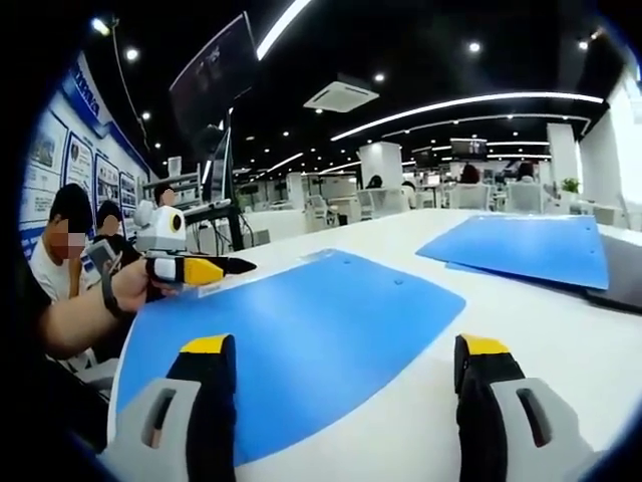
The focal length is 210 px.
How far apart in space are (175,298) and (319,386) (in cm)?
24.7

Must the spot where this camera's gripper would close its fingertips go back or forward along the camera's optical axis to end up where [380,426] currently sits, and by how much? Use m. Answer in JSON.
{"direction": "back", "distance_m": 0.047}

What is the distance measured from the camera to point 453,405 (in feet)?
0.27

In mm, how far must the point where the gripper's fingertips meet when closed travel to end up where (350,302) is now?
84

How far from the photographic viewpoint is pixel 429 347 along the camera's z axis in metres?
0.14

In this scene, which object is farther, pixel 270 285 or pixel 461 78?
pixel 461 78

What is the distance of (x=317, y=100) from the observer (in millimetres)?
2877

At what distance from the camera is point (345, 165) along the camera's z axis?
5.45 metres

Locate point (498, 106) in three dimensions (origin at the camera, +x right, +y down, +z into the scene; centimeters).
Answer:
(337.3, -301.4, 299.8)

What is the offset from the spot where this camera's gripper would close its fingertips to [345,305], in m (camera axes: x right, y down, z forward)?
(-0.010, 0.006, 0.079)

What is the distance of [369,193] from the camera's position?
290.1 cm

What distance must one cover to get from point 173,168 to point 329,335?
4497mm

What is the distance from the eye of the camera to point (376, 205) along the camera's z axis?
2.87m

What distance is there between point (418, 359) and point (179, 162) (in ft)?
15.12

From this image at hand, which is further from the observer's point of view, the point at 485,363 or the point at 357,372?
the point at 357,372

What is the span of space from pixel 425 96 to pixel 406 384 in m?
4.49

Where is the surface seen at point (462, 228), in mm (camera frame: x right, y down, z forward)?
(246, -33, 392)

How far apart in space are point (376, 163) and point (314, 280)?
18.762ft

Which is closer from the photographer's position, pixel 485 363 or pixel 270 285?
pixel 485 363

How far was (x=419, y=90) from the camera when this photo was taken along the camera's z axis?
294.9cm

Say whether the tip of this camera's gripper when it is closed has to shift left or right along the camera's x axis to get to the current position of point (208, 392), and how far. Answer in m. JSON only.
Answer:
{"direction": "left", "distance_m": 0.062}

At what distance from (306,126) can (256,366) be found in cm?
507.2

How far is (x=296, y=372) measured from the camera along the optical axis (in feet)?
0.41

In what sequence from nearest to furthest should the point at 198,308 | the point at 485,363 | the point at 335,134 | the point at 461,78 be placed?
1. the point at 485,363
2. the point at 198,308
3. the point at 461,78
4. the point at 335,134

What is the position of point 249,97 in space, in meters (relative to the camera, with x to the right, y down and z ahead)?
(-1.574, -2.429, 2.651)

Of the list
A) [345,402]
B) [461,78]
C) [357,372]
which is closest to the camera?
[345,402]

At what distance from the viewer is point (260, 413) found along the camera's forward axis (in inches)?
3.48
